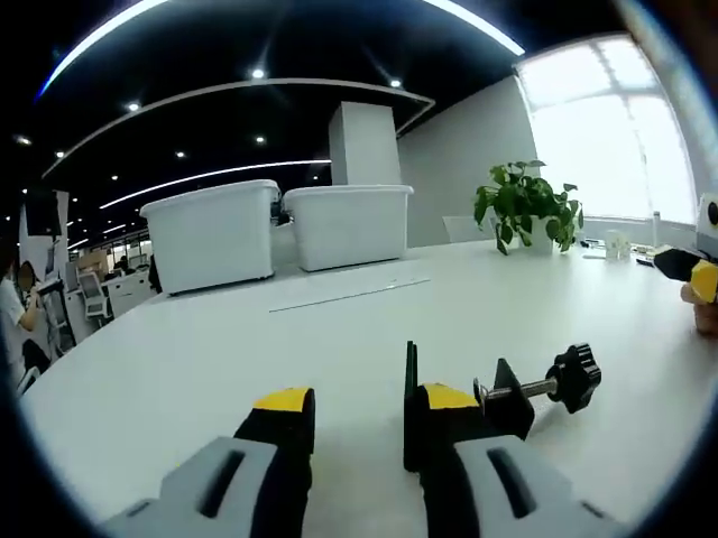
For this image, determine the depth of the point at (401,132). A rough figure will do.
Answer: 3.9 meters
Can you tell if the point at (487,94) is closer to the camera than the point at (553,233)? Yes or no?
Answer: No
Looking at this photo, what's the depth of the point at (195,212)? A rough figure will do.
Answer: 0.5 meters
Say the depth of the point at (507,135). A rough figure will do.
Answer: 1.9 meters
